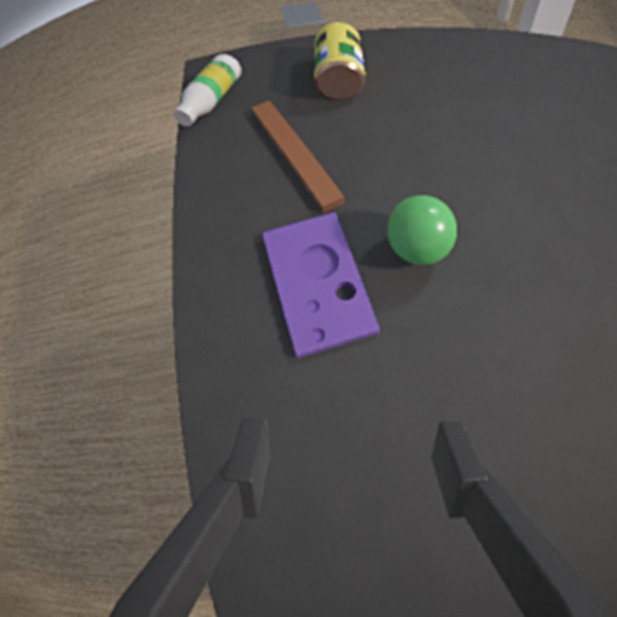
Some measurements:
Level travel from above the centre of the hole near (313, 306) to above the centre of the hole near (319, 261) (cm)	4.8
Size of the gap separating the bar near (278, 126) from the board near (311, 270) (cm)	1.0
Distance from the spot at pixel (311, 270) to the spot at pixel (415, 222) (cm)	11.3
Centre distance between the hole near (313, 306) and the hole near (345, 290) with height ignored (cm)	3.4
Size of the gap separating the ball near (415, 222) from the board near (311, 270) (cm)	4.0
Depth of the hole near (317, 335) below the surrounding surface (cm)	0.4
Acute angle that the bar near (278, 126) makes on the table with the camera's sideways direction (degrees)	62
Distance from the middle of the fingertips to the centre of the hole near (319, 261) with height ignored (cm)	17.9
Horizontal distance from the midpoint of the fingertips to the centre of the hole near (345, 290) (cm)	14.5
